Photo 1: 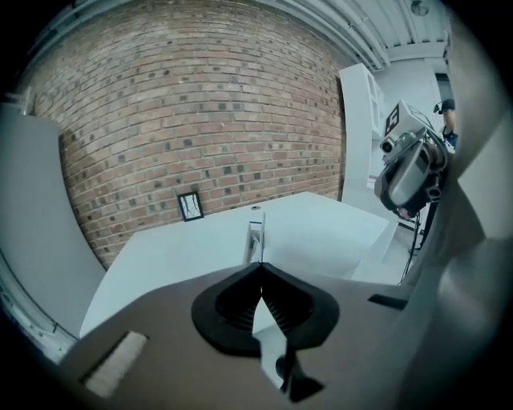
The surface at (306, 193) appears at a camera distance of 35.1 inches.
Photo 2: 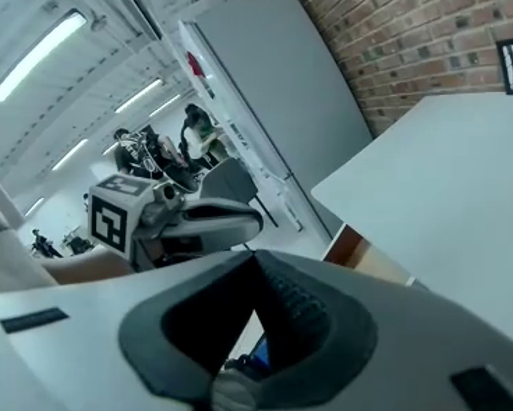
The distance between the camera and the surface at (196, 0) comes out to 40.4 inches.
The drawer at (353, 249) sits 28.0 inches from the camera.
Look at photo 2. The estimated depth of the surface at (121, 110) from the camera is 137.2 inches.
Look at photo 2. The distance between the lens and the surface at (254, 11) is 26.1 inches.
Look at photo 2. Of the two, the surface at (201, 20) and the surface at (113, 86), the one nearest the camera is the surface at (201, 20).
